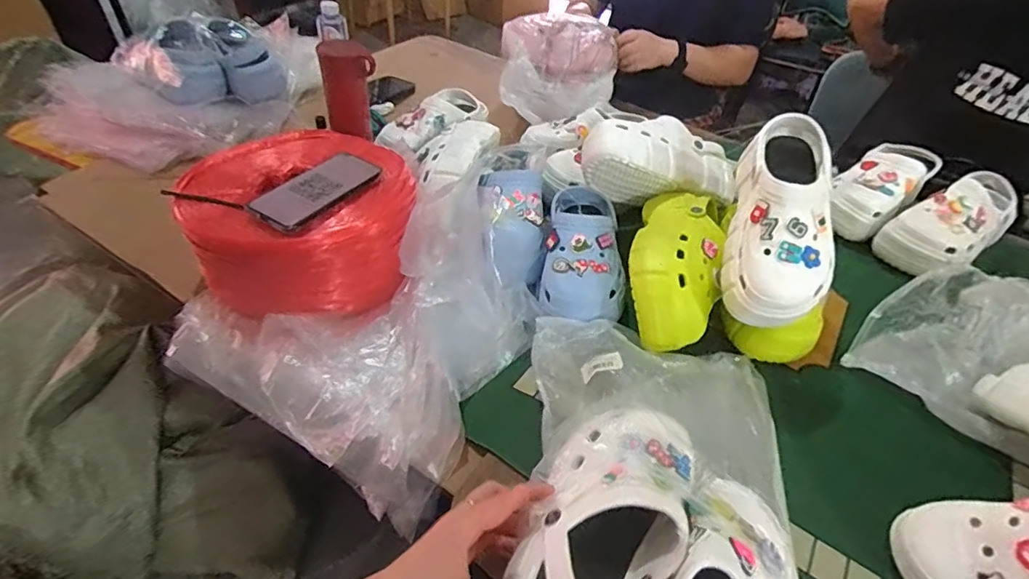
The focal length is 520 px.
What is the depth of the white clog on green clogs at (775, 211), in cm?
60.5
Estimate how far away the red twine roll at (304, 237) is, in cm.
67.5
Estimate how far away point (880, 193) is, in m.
0.841
